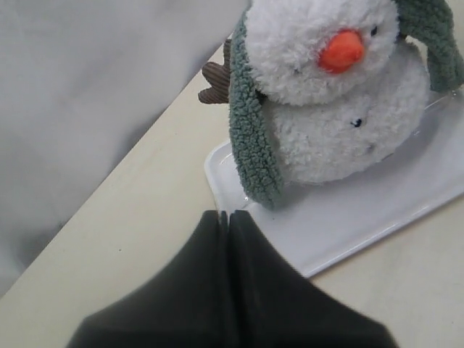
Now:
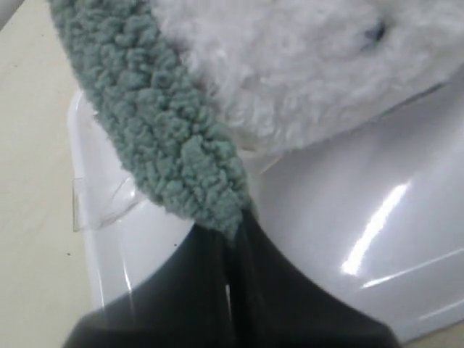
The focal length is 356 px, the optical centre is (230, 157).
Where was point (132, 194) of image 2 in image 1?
[246, 198]
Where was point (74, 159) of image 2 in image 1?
[209, 188]
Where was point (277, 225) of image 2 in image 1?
[324, 203]
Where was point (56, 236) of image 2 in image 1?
hidden
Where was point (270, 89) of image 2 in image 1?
[324, 131]
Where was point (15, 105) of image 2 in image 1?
[165, 167]
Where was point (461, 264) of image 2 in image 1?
[405, 205]
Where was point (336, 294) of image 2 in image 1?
[355, 224]
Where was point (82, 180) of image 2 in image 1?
[215, 197]
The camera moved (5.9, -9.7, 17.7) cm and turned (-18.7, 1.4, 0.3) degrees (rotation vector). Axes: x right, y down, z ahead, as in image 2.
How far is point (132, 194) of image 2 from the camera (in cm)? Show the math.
Match in image 1: (246, 198)
Lens distortion: small
With the camera's turn undone = (246, 198) rotated by (18.7, -1.4, -0.3) degrees = (237, 80)
Parallax in y = 80 − 194 = -114 px
Pixels from centre = 80 − 157 = -77 px
Depth = (focal length × move down − pixels from centre × move ahead) ÷ parallax = (356 × (-9.7) − (-77) × 17.7) ÷ (-114) = (-3453.2 − (-1362.9)) ÷ (-114) = -2090.3 ÷ (-114) = 18.3 cm
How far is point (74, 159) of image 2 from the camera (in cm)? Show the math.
Match in image 1: (209, 188)
Lens distortion: small
With the camera's turn undone = (209, 188) rotated by (18.7, -1.4, -0.3) degrees = (199, 70)
Parallax in x = 199 − 74 = 125 px
Pixels from centre = 199 − 230 = -31 px
Depth = (focal length × move right − pixels from centre × move ahead) ÷ parallax = (356 × 5.9 − (-31) × 17.7) ÷ 125 = (2100.4 − (-548.7)) ÷ 125 = 2649.1 ÷ 125 = 21.2 cm
